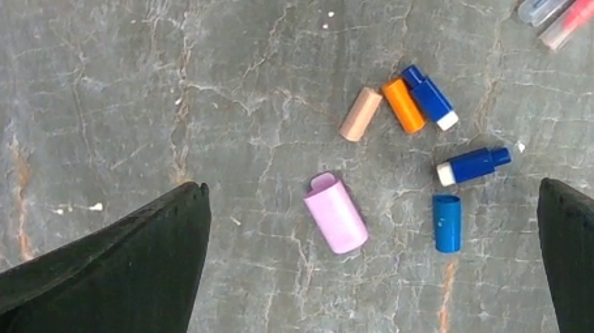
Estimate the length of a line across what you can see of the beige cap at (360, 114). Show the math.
True size ≈ 3.2 cm
Edge pixels: (347, 139), (374, 88)
Apparent size = √((374 − 347)² + (139 − 88)²) = 58 px
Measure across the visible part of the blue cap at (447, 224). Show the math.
True size ≈ 3.4 cm
Edge pixels: (447, 195), (447, 252)
Apparent size = 252 − 195 = 57 px
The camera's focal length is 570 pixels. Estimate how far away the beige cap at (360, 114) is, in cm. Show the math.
Depth = focal length × true size ÷ apparent size = 570 × 3.2 ÷ 58 = 31.4 cm
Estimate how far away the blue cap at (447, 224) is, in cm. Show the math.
Depth = focal length × true size ÷ apparent size = 570 × 3.4 ÷ 57 = 34.0 cm
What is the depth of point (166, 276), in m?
0.117
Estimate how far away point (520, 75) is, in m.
0.317
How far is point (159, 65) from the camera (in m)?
0.322
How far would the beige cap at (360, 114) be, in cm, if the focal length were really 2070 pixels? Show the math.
Depth = focal length × true size ÷ apparent size = 2070 × 3.2 ÷ 58 = 114.2 cm
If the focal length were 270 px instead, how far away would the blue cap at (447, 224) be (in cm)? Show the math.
Depth = focal length × true size ÷ apparent size = 270 × 3.4 ÷ 57 = 16.1 cm
